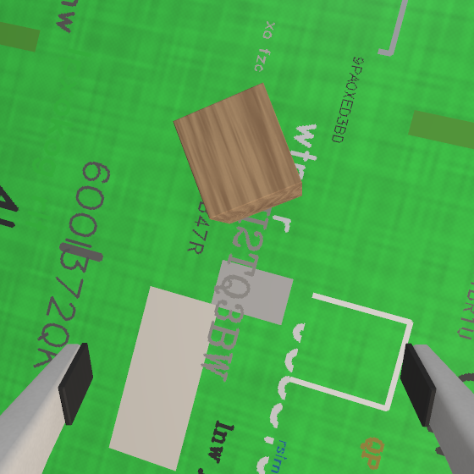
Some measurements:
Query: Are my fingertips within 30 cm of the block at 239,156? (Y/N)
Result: Y
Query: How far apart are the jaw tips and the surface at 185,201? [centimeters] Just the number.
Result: 16.1
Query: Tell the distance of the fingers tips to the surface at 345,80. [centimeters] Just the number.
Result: 19.4
